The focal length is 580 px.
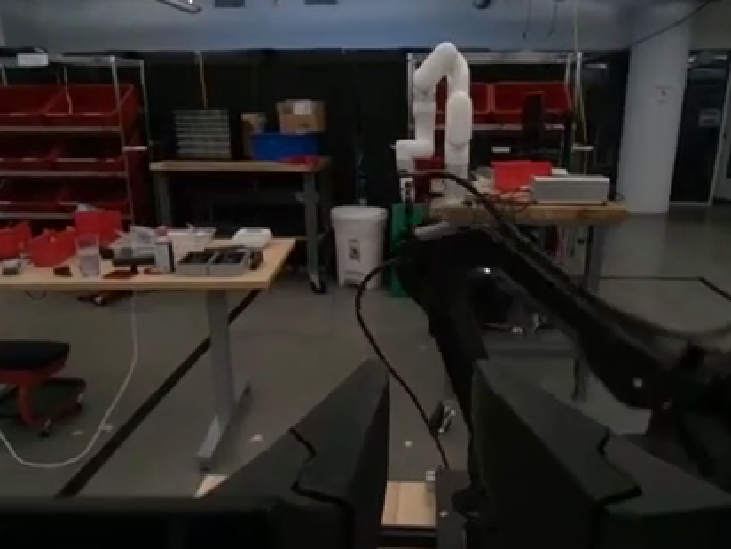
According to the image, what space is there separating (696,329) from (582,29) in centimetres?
347.2

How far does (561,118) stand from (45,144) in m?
3.871

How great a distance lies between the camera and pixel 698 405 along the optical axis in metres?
0.456

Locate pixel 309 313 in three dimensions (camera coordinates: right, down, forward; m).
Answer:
(-0.403, 0.287, 4.205)

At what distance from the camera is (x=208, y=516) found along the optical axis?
0.035m

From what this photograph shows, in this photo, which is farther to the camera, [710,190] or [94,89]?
[710,190]

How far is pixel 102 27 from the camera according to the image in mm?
5673

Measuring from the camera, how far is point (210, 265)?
2.241 metres

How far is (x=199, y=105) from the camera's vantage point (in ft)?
15.760

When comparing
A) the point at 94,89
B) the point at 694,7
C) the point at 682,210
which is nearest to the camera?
the point at 94,89

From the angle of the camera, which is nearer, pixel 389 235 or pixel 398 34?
pixel 389 235

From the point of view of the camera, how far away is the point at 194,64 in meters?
4.790

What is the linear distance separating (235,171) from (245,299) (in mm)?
1016

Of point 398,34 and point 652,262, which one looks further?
point 398,34

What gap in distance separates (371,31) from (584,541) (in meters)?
6.073

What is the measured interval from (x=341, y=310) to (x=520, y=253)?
12.175 feet

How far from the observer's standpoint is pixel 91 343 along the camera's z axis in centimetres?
361.2

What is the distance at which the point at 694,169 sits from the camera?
6019 mm

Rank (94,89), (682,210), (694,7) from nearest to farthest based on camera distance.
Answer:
(94,89)
(694,7)
(682,210)

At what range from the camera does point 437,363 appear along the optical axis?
10.921 ft

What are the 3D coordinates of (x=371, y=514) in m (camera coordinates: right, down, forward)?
(0.001, 0.034, 0.079)

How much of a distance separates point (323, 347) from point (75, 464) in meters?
1.558

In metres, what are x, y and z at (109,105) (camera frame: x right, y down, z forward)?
(-1.984, -1.304, 4.561)
